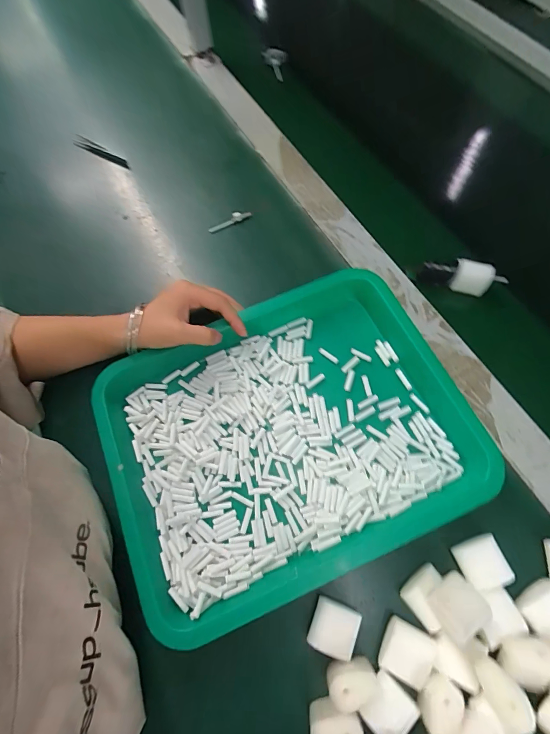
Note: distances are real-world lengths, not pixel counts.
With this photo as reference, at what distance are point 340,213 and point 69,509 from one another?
432 mm

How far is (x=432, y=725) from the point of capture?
247 millimetres

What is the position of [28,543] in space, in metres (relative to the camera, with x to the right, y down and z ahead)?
(-0.155, 0.111, 0.221)

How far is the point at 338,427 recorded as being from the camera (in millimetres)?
354

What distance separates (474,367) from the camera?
0.378 meters

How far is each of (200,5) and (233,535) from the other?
71.7 cm

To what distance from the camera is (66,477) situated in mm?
280

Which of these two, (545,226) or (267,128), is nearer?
(267,128)

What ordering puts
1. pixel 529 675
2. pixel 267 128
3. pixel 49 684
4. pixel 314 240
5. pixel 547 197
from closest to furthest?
pixel 49 684, pixel 529 675, pixel 314 240, pixel 267 128, pixel 547 197

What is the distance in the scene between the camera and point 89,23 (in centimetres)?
80.7

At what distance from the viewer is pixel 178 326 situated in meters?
0.345

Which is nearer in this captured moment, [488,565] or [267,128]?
[488,565]

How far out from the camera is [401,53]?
2.322ft

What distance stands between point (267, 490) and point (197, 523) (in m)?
0.071

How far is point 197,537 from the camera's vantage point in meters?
0.320

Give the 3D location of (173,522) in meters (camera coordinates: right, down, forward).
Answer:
(-0.093, 0.143, 0.323)

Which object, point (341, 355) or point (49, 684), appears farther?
point (341, 355)

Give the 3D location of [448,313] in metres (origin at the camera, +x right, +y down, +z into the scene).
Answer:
(0.229, -0.071, 0.463)

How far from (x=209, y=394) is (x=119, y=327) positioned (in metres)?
0.113

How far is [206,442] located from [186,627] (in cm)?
14.9

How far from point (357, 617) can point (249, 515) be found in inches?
4.71

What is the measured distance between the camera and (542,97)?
23.65 inches

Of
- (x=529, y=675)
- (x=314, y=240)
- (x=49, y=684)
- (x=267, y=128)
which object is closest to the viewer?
(x=49, y=684)
